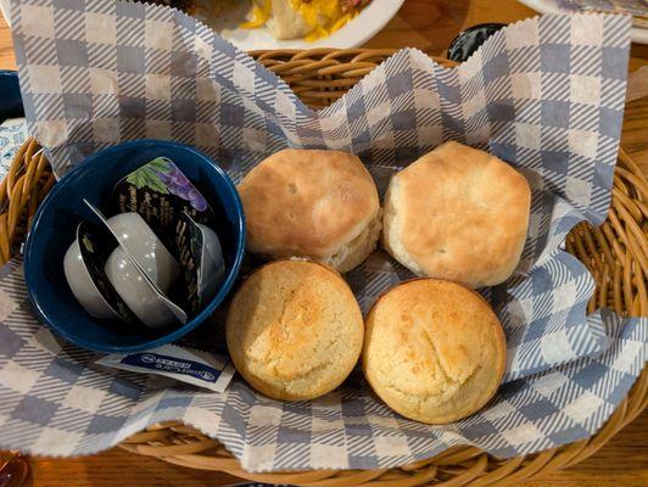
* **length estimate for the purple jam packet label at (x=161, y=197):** 50 mm
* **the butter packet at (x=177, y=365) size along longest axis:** 65 mm
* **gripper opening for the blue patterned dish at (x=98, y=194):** 112 mm
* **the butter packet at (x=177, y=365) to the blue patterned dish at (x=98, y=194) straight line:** 98 mm
